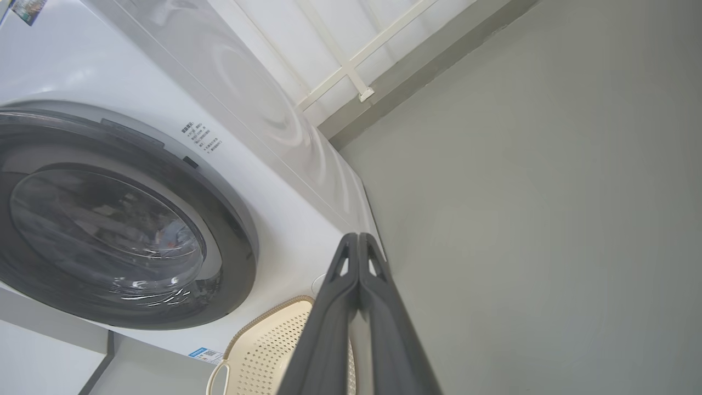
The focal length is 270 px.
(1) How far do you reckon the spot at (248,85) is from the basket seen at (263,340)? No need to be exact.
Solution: Roughly 60 centimetres.
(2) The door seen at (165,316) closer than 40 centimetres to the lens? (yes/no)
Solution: No.
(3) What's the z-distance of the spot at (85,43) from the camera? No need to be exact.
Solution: Depth: 30 centimetres.
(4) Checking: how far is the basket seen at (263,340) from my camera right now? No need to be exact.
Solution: 68 centimetres from the camera.
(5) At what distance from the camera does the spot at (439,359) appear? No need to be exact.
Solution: I'd say 48 centimetres.
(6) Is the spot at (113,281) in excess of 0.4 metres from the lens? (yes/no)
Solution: Yes.
